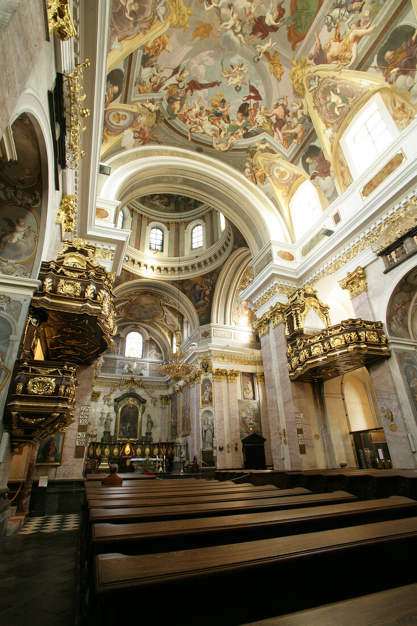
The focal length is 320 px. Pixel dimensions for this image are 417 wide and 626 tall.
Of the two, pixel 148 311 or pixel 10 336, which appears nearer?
pixel 10 336

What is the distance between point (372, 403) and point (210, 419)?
7.25m

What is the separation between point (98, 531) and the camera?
1.58 meters

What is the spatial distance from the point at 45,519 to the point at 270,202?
488 inches

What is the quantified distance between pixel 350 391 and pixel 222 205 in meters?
8.94

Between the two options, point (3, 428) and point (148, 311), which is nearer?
point (3, 428)

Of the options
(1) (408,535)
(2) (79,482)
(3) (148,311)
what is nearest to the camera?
(1) (408,535)

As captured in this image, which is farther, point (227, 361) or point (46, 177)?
point (227, 361)

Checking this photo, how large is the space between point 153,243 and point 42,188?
47.9 feet

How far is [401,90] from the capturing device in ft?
26.2

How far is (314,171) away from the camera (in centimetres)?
1109

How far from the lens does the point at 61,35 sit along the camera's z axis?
3297 mm

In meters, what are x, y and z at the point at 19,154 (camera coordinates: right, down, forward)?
(-2.76, -2.31, 4.61)

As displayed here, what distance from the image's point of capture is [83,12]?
507cm

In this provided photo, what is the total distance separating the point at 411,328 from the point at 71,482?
9343mm

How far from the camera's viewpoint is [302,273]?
1144 centimetres

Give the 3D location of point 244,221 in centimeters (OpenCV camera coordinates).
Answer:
(153, -385, 1327)

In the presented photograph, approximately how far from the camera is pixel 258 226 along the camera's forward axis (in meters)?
12.7

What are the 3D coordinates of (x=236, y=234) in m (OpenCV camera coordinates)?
(1.43, -3.95, 15.86)

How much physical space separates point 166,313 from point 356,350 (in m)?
15.4

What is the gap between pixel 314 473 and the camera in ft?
20.5

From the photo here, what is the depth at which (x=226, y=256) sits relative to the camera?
56.3 feet

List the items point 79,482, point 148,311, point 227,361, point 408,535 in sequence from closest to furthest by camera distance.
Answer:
point 408,535, point 79,482, point 227,361, point 148,311
